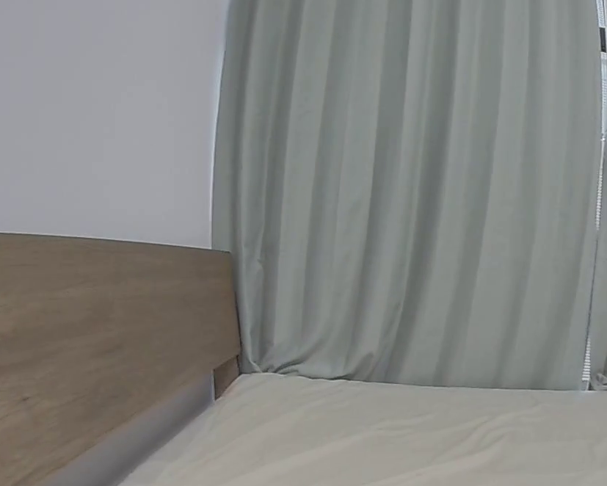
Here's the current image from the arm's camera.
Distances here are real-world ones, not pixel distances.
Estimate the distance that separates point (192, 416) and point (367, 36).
5.0 feet

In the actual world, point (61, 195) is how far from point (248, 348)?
3.0 feet

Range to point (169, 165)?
4.0 feet

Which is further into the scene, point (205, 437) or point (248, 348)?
point (248, 348)

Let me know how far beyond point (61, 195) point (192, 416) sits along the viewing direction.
1.3 feet

